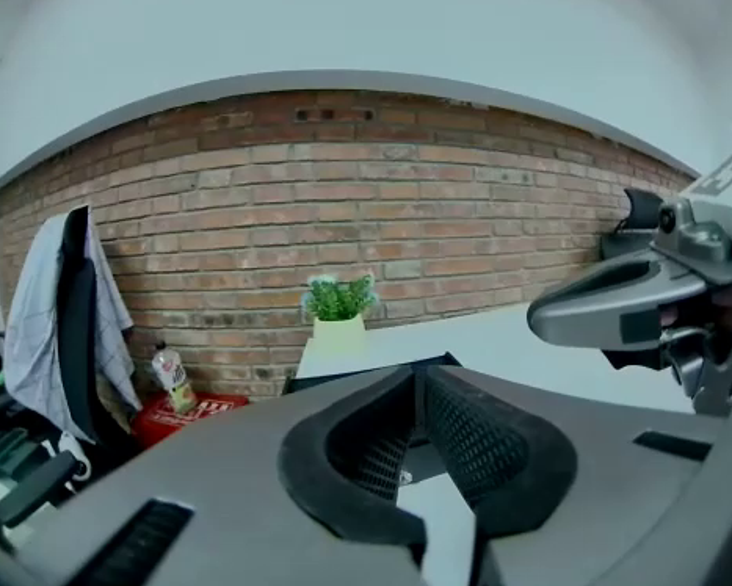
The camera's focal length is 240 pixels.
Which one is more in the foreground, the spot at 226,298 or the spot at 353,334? spot at 353,334
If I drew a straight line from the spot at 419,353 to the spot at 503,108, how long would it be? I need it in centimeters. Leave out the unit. 85
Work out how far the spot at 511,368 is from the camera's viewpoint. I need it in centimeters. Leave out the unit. 42
